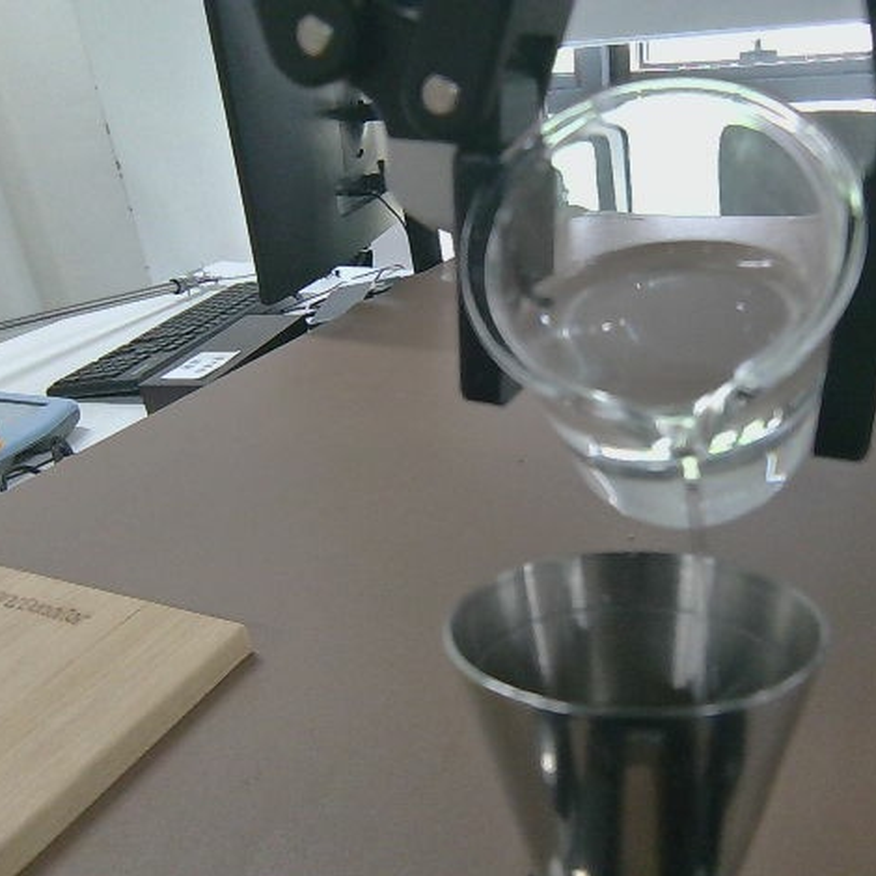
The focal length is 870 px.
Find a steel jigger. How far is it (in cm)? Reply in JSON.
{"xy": [638, 729], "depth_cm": 9.6}
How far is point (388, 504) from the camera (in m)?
0.561
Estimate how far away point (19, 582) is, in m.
0.476
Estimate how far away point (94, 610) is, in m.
0.448
